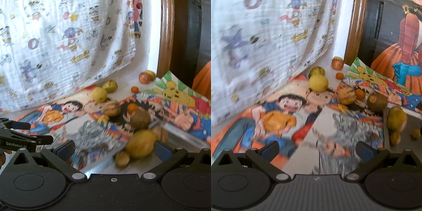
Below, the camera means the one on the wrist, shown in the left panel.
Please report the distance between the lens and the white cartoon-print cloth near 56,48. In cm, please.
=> Approximately 33.3 centimeters.
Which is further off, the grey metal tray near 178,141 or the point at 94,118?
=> The point at 94,118.
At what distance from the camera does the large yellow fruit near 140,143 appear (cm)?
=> Approximately 22.2 centimeters.
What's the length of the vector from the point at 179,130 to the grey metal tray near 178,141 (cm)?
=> Approximately 3.9 centimeters.
